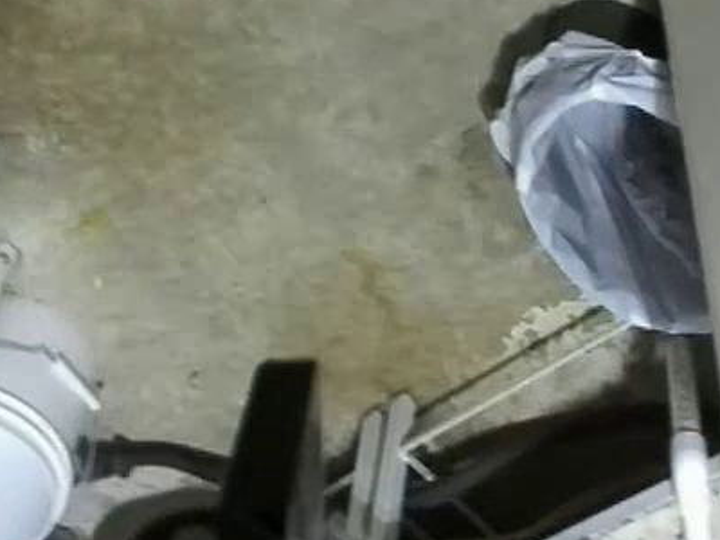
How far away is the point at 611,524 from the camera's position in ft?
4.377

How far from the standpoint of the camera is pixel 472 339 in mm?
1725

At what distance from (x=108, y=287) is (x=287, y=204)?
0.279m

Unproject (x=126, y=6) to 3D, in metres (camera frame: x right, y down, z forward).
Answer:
(-0.255, -0.291, 1.465)

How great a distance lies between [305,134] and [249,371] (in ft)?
1.297

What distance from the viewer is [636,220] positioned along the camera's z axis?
1287mm

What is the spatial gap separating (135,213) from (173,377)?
0.875 feet

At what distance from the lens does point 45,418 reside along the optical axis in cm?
160.3

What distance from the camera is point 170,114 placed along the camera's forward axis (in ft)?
5.100

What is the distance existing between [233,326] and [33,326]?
9.94 inches

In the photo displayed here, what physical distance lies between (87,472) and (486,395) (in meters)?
0.544

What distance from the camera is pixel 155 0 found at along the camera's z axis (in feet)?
4.776

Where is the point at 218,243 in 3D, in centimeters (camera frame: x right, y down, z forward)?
(-17.5, -3.3, 166.6)

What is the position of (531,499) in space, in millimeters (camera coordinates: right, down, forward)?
(221, 294, 1691)

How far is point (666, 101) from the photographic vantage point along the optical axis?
1.153 meters

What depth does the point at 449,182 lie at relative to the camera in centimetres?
156.3

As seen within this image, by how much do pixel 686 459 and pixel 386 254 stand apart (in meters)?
0.505

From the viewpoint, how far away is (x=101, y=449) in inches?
74.26
